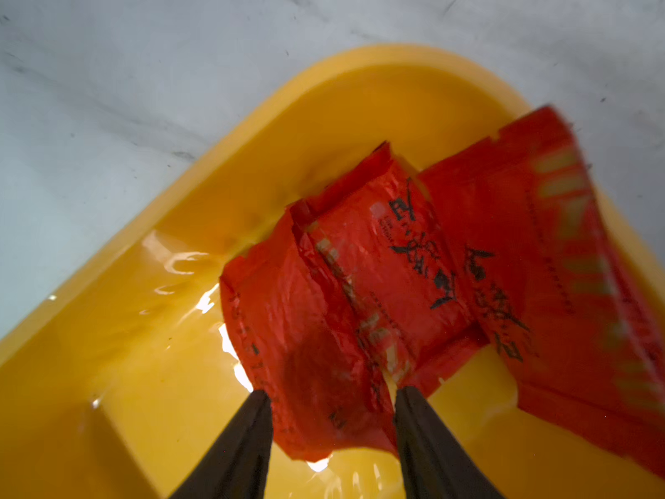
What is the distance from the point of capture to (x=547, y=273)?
8.5 cm

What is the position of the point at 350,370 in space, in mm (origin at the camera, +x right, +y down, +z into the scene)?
(6, 40, 100)

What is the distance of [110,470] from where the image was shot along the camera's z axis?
0.474 feet

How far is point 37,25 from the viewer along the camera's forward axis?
0.147m

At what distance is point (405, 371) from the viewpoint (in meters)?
0.118

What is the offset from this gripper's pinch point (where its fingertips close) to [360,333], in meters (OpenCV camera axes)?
(0.011, -0.018, 0.016)

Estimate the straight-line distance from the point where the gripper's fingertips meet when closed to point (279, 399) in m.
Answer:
0.026

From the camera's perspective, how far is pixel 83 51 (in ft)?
0.481

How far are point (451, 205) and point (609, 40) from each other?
4.97 inches

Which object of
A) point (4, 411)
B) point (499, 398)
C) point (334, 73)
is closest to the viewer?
point (334, 73)

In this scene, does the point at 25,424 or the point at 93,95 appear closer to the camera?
the point at 25,424

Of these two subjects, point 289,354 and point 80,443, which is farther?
point 80,443

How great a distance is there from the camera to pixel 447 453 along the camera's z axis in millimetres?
67

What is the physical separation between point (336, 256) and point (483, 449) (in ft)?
0.354

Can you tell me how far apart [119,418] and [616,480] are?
0.212 metres

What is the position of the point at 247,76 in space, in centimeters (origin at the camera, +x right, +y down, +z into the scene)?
(-4.4, -8.4, 14.4)

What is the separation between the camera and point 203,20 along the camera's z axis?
0.474ft

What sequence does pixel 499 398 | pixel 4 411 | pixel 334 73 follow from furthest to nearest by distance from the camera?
pixel 499 398
pixel 4 411
pixel 334 73

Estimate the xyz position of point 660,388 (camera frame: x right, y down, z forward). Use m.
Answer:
(0.084, 0.033, 0.073)

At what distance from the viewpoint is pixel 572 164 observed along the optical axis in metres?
0.069

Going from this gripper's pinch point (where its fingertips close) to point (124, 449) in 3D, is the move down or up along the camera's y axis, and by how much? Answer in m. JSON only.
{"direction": "down", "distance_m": 0.048}

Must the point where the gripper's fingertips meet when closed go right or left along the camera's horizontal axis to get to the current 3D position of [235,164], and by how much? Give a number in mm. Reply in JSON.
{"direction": "left", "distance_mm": 29}

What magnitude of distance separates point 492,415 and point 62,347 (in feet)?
0.589

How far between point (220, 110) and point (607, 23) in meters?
0.201

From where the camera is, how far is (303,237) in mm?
111

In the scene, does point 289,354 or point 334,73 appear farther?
point 289,354

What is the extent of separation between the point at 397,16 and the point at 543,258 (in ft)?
0.430
